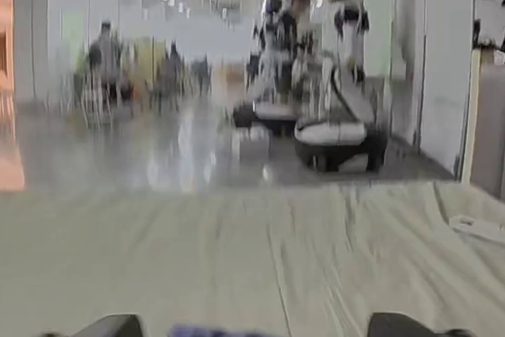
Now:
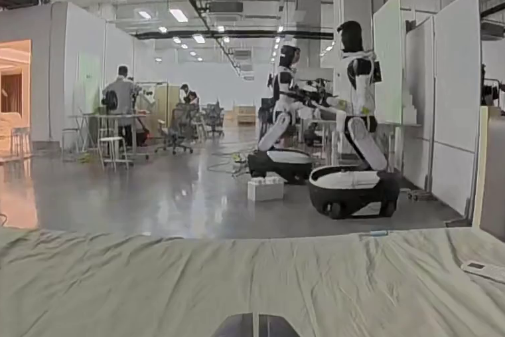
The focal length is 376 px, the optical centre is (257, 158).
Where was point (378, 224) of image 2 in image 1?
[363, 178]
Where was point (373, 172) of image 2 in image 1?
[360, 125]
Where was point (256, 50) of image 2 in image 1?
[245, 3]
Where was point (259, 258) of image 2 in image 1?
[228, 212]
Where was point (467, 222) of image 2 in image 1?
[456, 178]
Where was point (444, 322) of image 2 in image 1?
[429, 285]
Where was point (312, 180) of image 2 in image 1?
[296, 133]
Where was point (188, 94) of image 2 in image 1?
[173, 49]
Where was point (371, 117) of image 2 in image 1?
[359, 70]
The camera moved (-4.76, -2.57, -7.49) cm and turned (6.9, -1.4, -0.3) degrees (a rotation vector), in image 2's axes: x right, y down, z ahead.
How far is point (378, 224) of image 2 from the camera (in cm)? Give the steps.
In image 1: (363, 178)
Lens distortion: small
Without the rotation = (363, 178) rotated by (-6.9, 1.4, 0.3) degrees = (374, 225)
Disparity in x = 374 − 378 = -4 px, too small to triangulate
Depth by eye ≈ 272.1 cm
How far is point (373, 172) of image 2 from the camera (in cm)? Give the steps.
In image 1: (360, 125)
Lens distortion: small
Without the rotation = (360, 125) rotated by (-6.9, 1.4, 0.3) degrees = (370, 171)
Disparity in x = 370 − 373 = -3 px, too small to triangulate
Depth by eye ≈ 288.6 cm
